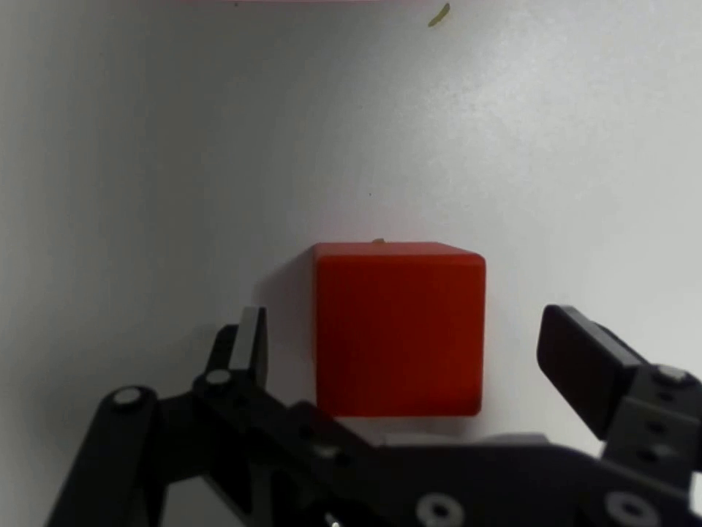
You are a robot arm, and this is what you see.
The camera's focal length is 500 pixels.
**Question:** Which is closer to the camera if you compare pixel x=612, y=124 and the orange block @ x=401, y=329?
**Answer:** the orange block @ x=401, y=329

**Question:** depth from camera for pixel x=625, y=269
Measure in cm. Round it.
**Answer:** 21 cm

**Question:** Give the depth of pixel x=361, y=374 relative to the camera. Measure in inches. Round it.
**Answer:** 6 in

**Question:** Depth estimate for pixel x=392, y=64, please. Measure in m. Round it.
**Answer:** 0.19 m

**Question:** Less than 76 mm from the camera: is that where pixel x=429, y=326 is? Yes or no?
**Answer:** no

